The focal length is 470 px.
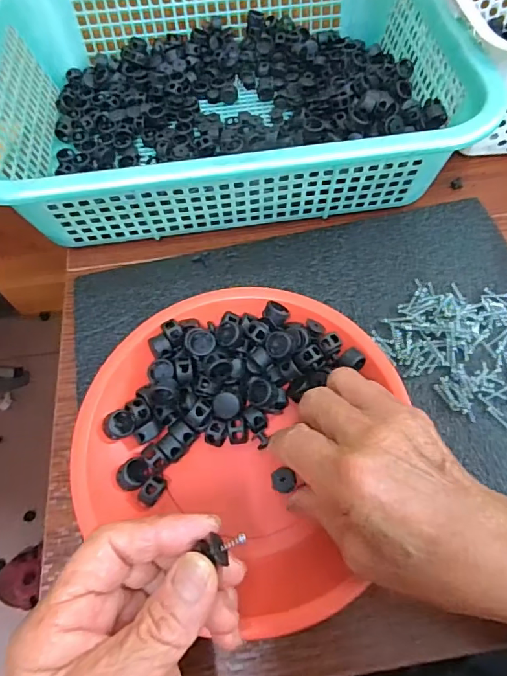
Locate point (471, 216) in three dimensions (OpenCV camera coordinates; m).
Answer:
(0.180, -0.101, 0.381)

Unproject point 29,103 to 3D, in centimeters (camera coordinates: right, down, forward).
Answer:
(-19.8, -20.8, 41.2)

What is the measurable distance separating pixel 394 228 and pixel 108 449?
269mm

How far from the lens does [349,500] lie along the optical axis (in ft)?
0.672

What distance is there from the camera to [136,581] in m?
0.214

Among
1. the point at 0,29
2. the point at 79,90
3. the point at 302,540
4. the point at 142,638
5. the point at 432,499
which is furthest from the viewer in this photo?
the point at 79,90

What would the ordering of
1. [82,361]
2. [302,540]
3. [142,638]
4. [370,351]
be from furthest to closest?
[82,361]
[370,351]
[302,540]
[142,638]

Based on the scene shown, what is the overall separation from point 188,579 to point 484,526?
12.4 centimetres

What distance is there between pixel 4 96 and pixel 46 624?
0.380 meters

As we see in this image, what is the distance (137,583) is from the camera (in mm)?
215

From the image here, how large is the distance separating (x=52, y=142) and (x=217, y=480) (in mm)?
344

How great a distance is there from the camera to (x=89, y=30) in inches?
18.13

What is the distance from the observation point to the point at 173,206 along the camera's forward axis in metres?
0.348

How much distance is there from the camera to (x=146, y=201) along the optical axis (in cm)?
33.4

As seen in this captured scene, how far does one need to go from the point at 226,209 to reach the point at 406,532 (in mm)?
253

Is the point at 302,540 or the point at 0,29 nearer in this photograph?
the point at 302,540

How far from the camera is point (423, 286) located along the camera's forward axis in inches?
13.80

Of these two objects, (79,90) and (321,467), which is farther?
(79,90)

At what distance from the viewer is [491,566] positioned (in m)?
0.194

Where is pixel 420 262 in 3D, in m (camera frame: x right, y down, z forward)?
(0.131, -0.059, 0.363)

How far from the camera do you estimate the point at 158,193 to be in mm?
331

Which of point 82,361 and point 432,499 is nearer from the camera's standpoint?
point 432,499

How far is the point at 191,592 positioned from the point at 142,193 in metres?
0.247
